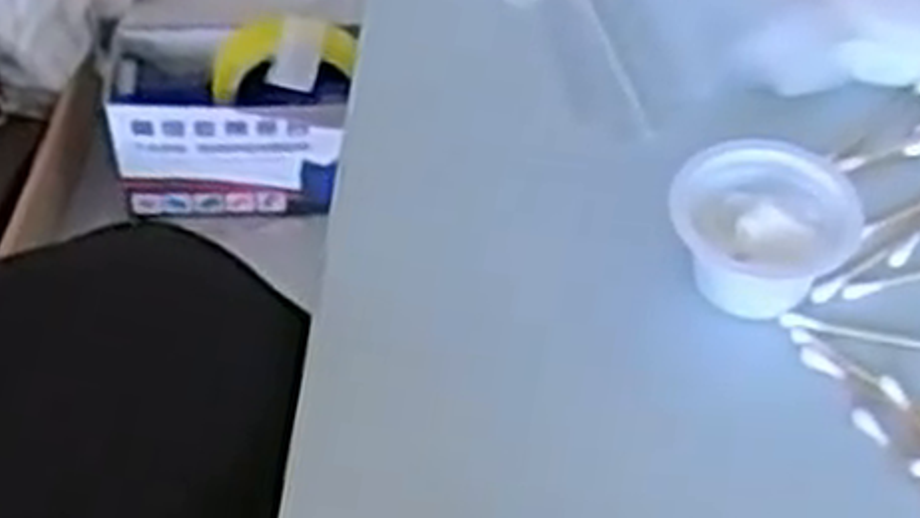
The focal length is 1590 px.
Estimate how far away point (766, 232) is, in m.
0.450
